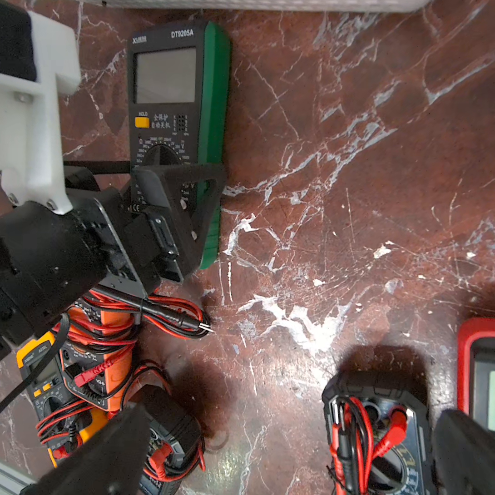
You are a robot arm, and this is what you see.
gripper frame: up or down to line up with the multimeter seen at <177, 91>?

Shift up.

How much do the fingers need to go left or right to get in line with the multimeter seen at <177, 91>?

Probably 8.4 cm to the left.

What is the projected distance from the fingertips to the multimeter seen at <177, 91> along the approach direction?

18.8 cm or so.

